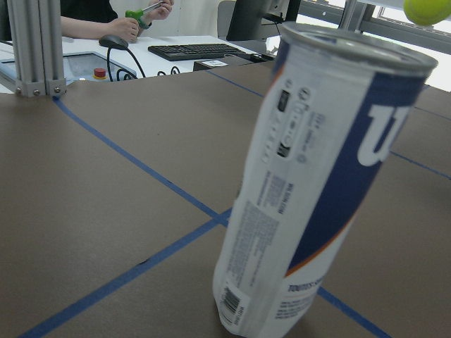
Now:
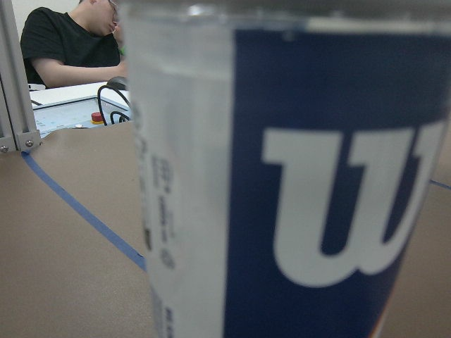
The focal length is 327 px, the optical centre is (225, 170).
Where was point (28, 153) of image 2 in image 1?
[58, 98]
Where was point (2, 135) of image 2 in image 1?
[35, 80]
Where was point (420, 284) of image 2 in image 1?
[369, 216]
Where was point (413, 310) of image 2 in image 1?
[362, 230]
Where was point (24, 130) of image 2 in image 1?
[53, 78]
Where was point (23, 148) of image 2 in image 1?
[52, 93]
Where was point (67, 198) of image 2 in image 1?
[101, 137]
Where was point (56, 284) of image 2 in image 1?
[111, 195]
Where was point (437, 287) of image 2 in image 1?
[380, 219]
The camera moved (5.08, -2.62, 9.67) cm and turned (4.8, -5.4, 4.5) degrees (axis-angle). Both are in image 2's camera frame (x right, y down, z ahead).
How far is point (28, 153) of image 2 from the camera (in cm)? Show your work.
Same point in image 1: (58, 98)
Lens distortion: small
With the camera's turn undone = (58, 98) rotated by (-4.8, 5.4, -4.5) degrees = (93, 140)
Disparity in x = 93 - 28 = 65 px
Pixels from centre = 93 - 225 = -132 px
Depth = (focal length * move right - pixels from centre * move ahead) / disparity = (327 * 5.08 - (-132) * 9.67) / 65 = (1661.16 - (-1276.44)) / 65 = 2937.6 / 65 = 45.2 cm
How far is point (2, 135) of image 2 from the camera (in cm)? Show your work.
Same point in image 1: (35, 80)
Lens distortion: small
With the camera's turn undone = (35, 80) rotated by (-4.8, 5.4, -4.5) degrees = (72, 125)
Disparity in x = 72 - 2 = 70 px
Pixels from centre = 72 - 225 = -153 px
Depth = (focal length * move right - pixels from centre * move ahead) / disparity = (327 * 5.08 - (-153) * 9.67) / 70 = (1661.16 - (-1479.51)) / 70 = 3140.67 / 70 = 44.9 cm
